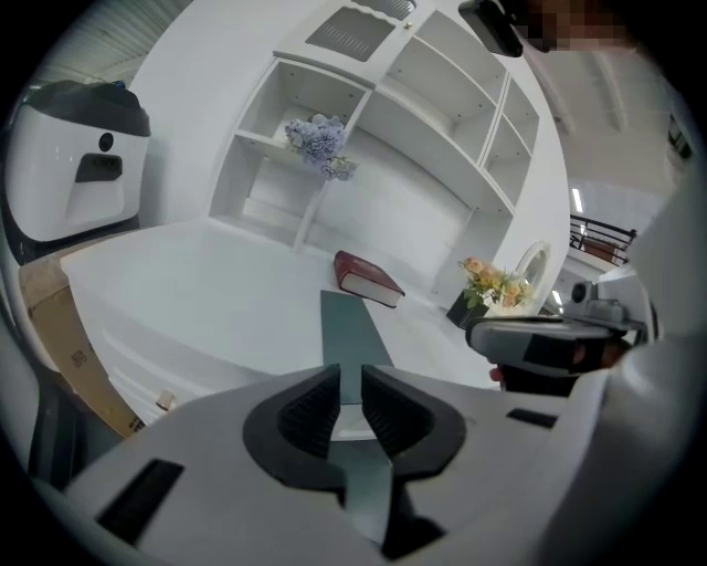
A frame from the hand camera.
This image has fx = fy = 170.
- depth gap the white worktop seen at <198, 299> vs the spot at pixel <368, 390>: 2 in
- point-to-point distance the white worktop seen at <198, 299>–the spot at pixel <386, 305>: 14 in
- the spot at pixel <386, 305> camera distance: 16 in
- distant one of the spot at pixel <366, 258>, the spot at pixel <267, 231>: The spot at pixel <366, 258>
